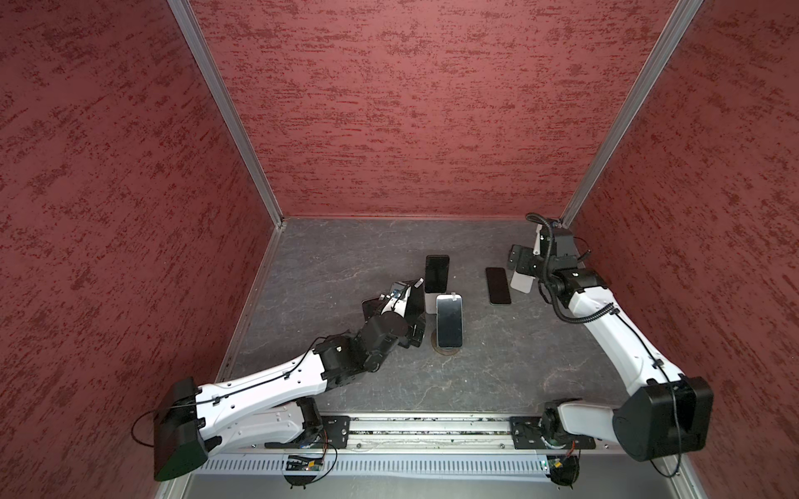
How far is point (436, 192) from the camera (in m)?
1.161
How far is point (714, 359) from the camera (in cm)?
66.8
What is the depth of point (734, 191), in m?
0.626
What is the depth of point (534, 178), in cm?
111.4
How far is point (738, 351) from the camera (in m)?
0.617
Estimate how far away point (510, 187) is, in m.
1.143
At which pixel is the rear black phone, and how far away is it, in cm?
(437, 272), 109.4 cm
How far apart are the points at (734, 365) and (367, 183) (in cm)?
108.3
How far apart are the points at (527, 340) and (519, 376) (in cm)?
11.6
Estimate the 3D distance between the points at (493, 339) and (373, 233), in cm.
58.8
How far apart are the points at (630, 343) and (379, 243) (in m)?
0.843
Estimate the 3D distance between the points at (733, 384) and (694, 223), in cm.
35.1
